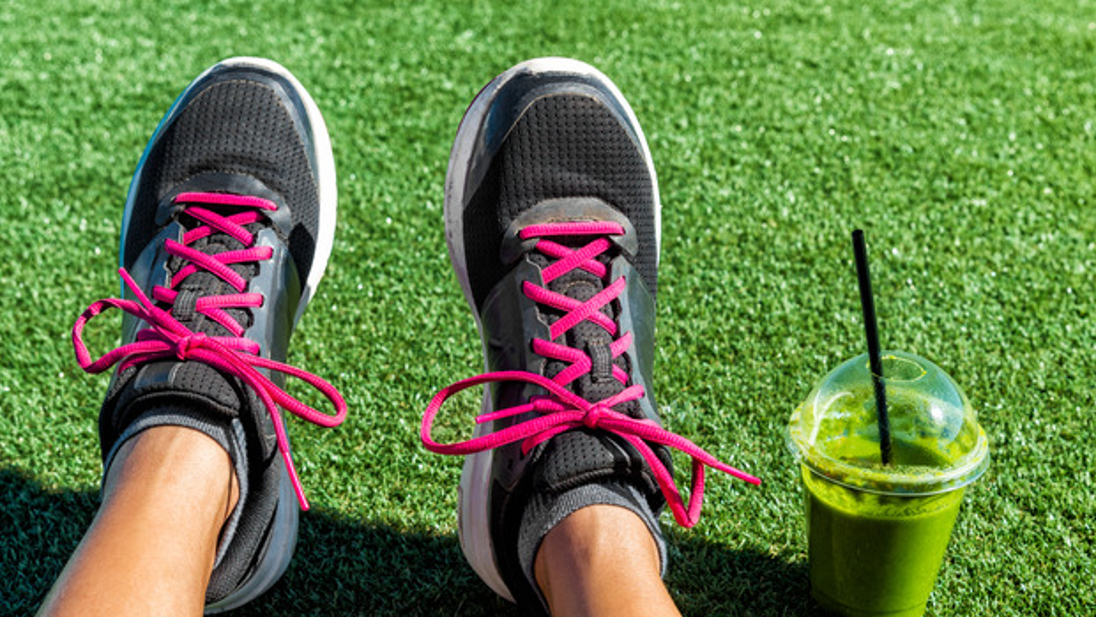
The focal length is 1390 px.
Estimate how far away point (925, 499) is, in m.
0.613
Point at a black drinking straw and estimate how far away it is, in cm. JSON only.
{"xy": [874, 345], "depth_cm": 61.1}
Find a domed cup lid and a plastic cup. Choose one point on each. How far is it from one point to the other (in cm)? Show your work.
Domed cup lid: pixel (913, 428), depth: about 61.9 cm
Plastic cup: pixel (877, 497), depth: about 61.2 cm
Gap in the image plane: about 3.5 cm
Depth gap = 61.9 - 61.2 = 0.7 cm
Distance = sqrt(gap in the image plane^2 + depth gap^2) = sqrt(3.5^2 + 0.7^2) = 3.6 cm
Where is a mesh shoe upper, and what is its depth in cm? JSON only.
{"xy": [237, 149], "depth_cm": 79.3}
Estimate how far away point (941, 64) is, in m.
1.106
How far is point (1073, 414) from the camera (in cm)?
76.7
